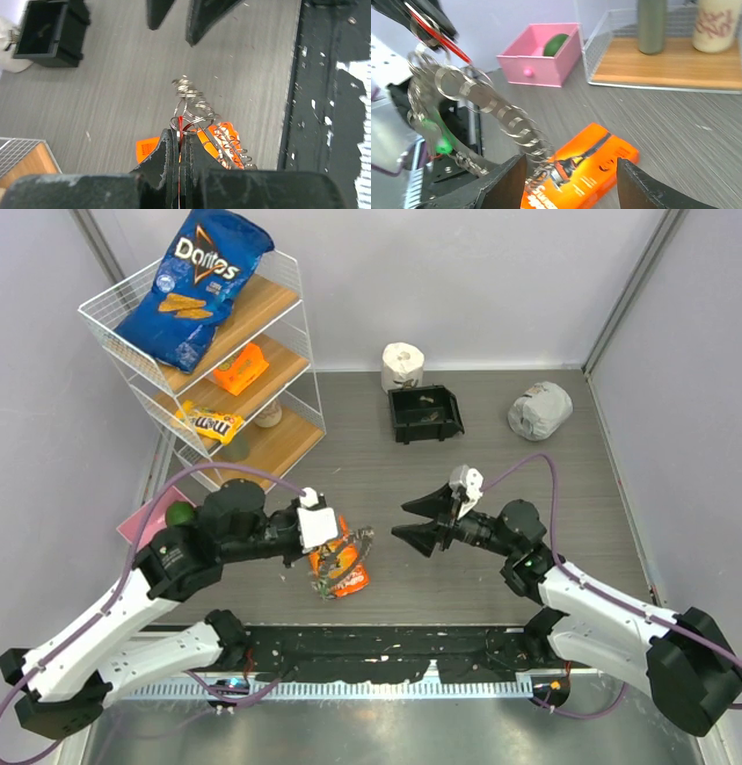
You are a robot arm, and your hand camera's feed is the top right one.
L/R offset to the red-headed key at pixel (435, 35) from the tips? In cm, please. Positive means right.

-8.8

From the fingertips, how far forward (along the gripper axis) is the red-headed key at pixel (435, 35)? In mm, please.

68

